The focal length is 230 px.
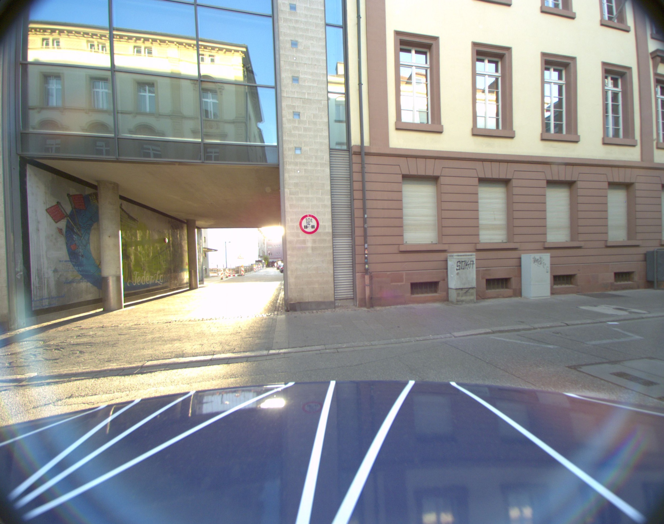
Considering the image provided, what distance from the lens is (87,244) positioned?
753 centimetres

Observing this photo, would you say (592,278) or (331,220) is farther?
(592,278)

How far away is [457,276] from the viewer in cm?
699

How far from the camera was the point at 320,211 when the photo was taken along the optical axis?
663 centimetres

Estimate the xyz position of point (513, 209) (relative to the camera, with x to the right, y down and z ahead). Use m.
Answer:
(6.05, -1.85, 7.81)

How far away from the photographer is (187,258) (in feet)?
46.0

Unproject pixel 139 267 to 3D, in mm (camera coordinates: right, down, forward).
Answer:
(-8376, 141, 10075)

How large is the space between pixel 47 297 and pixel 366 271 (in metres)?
8.63

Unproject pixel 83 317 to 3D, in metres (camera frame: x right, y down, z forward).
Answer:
(-7.81, 1.66, 7.28)

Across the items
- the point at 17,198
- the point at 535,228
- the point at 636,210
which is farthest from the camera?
the point at 636,210

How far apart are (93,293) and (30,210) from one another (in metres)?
2.93

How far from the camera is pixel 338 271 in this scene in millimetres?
6939

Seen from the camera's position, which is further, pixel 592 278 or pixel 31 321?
pixel 592 278

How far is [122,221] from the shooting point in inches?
363

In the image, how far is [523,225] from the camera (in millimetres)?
7842

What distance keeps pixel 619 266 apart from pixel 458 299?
278 inches

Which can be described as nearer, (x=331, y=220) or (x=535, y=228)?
(x=331, y=220)

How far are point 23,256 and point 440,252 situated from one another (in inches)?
432

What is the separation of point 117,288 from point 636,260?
18.6 metres

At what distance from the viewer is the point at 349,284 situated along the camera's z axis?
279 inches

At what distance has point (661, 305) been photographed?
7026mm

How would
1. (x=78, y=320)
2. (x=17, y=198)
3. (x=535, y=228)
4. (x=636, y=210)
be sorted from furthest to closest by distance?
1. (x=636, y=210)
2. (x=535, y=228)
3. (x=78, y=320)
4. (x=17, y=198)

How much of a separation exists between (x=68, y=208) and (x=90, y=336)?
4292 mm
